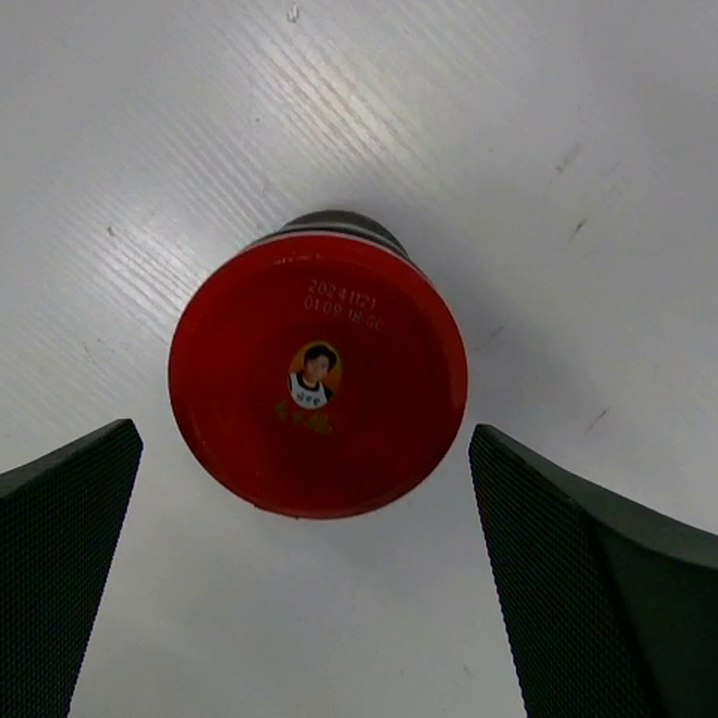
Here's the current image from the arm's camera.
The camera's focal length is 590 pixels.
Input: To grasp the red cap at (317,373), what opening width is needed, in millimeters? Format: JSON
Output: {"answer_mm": 65}
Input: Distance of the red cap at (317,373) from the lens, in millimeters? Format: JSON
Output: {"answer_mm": 126}
